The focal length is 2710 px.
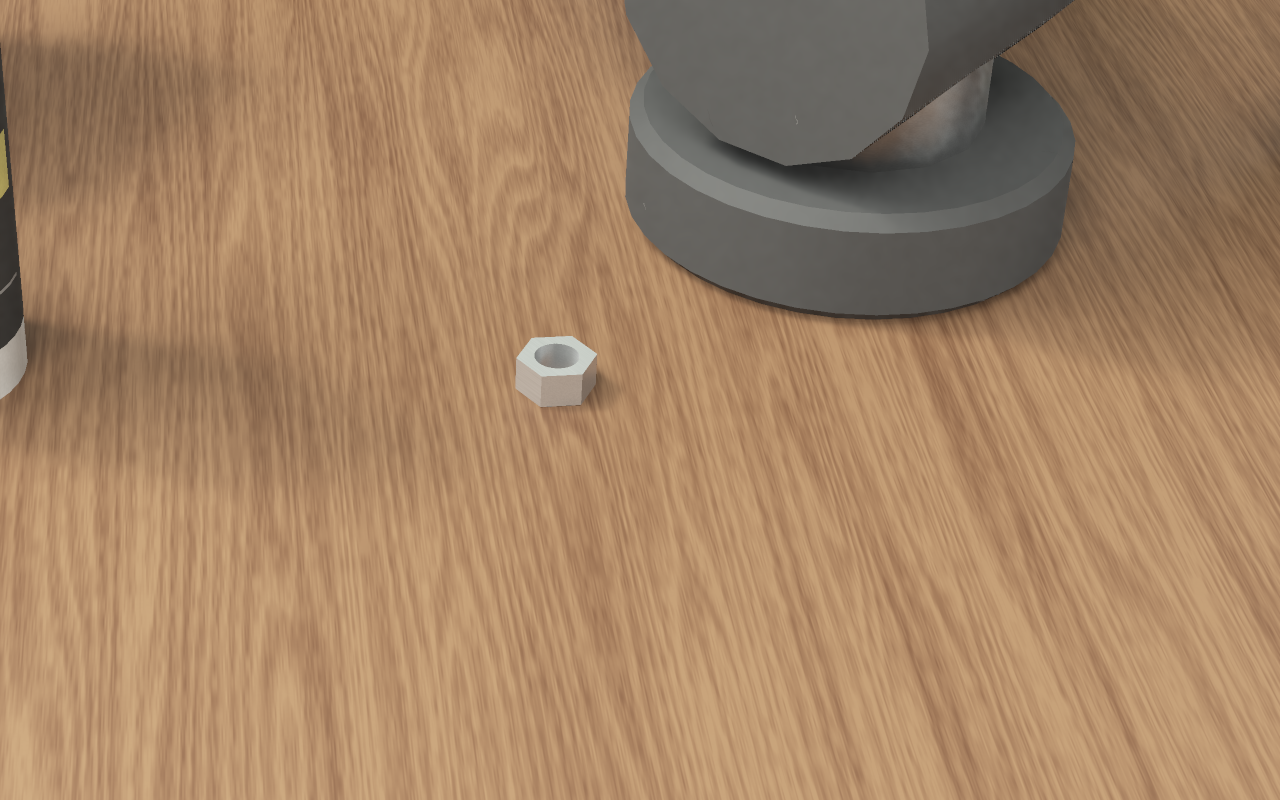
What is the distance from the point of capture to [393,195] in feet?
2.701

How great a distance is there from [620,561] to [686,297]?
5.05 inches

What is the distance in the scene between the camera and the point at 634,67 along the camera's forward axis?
903mm

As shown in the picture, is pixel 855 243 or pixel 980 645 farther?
pixel 855 243

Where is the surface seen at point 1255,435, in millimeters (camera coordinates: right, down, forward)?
(168, 10, 740)

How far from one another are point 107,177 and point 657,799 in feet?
1.034

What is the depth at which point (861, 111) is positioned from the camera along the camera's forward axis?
74.0 cm

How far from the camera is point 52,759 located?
606mm

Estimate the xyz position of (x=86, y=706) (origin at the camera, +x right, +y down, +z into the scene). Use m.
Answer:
(-0.127, 0.070, 0.621)

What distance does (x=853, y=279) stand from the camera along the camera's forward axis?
0.767m

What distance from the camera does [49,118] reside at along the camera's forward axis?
33.54 inches

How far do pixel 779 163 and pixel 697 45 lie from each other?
0.142 feet

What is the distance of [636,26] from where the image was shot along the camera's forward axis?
2.539 ft

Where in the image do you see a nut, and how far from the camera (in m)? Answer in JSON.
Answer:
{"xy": [556, 371], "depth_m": 0.729}

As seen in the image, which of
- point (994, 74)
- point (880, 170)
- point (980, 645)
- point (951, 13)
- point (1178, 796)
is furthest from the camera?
point (994, 74)

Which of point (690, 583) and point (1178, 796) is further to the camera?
point (690, 583)

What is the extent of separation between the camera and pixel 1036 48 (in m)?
0.930

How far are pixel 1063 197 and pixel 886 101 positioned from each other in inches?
3.59
